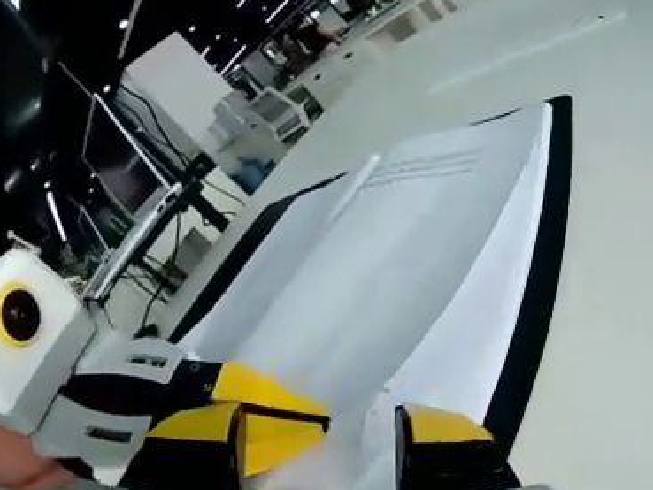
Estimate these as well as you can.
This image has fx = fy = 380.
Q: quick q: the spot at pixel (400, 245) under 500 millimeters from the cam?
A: yes
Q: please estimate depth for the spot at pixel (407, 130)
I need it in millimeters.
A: 415
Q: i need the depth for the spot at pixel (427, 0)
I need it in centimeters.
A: 208.9
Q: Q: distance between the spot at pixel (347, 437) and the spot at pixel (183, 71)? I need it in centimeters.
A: 502.2
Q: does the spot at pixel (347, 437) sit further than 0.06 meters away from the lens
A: yes
